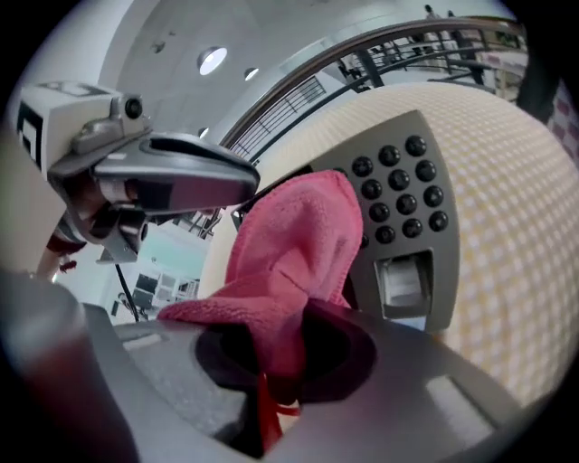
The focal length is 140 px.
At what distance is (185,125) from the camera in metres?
3.72

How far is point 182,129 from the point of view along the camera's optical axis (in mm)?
3722

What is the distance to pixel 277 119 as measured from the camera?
5423 mm

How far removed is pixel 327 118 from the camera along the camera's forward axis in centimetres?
42.7

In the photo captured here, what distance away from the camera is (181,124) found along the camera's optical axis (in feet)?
11.59

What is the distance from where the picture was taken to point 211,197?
84 mm

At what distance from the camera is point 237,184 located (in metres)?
0.09

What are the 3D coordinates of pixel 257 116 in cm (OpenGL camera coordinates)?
(-20.4, 70.4, -68.8)

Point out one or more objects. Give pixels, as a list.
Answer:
- pink cloth [289, 245]

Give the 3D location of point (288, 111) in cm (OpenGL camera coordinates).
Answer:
(-10.7, 549.6, -516.8)

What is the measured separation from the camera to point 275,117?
5.37 metres
